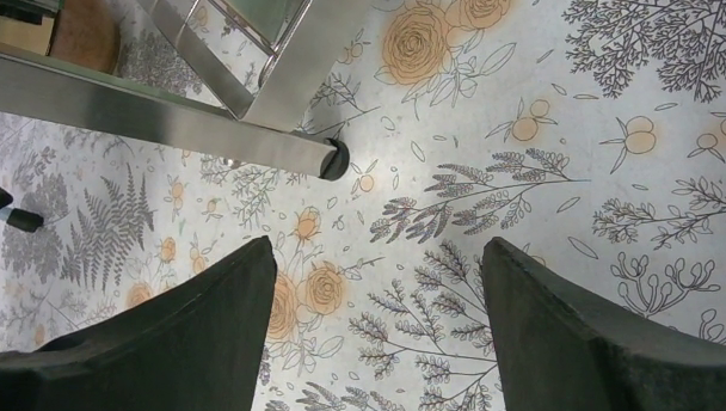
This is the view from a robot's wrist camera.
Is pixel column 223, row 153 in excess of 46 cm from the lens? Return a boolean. false
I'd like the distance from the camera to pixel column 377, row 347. 26.7 cm
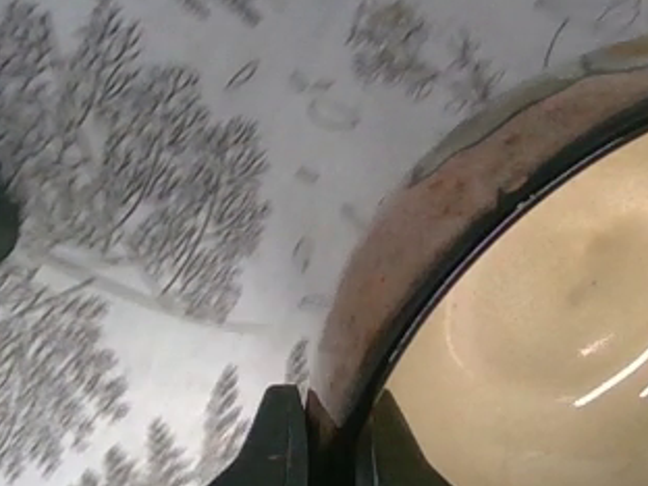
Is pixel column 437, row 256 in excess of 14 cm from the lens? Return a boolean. false
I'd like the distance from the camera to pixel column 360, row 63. 19.0 cm
